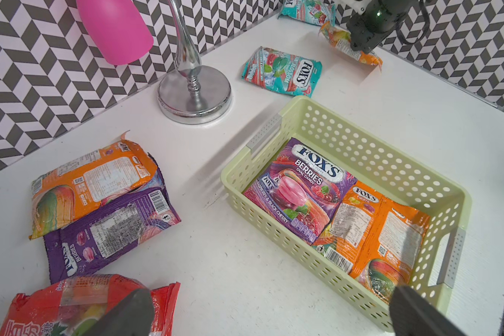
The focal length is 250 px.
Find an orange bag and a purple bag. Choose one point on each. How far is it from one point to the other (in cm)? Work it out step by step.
Orange bag: at (94, 179), depth: about 36.1 cm
Purple bag: at (109, 232), depth: about 34.5 cm
Difference across the image: about 7.3 cm
Depth difference = 36.1 - 34.5 = 1.6 cm
Distance = sqrt(difference across the image^2 + depth difference^2) = sqrt(7.3^2 + 1.6^2) = 7.5 cm
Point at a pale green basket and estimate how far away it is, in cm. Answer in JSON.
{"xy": [381, 166], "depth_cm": 40.5}
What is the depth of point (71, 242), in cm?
33.6
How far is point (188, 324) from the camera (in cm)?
31.0
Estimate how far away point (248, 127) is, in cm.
49.3
